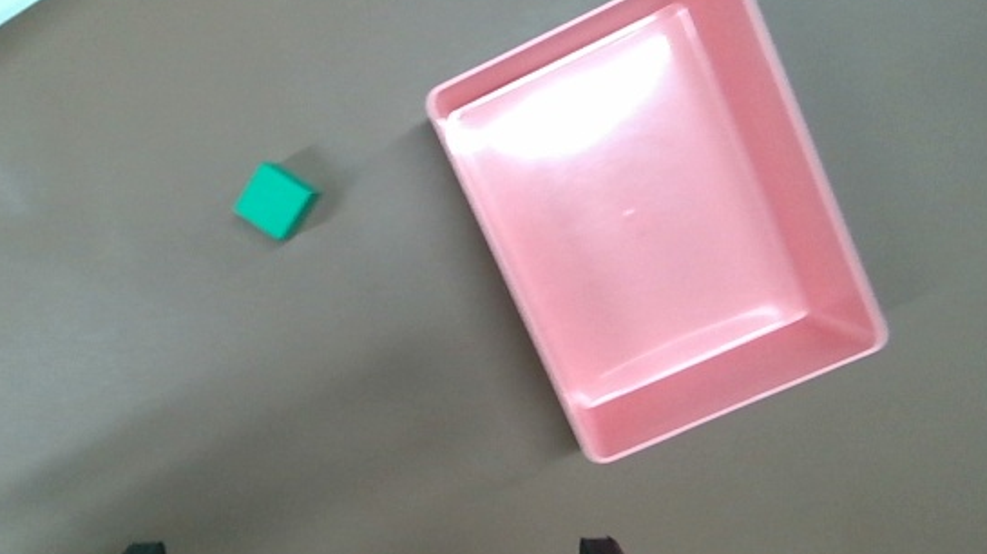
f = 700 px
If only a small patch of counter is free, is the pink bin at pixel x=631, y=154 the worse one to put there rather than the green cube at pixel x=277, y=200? yes
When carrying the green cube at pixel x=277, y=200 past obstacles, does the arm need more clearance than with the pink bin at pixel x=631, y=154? no
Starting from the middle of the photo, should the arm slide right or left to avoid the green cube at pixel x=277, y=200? right
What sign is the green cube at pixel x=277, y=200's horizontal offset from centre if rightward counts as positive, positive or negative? negative
